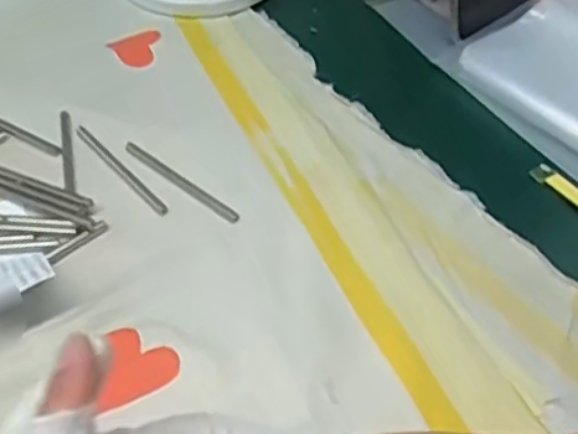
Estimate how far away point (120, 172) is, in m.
0.456
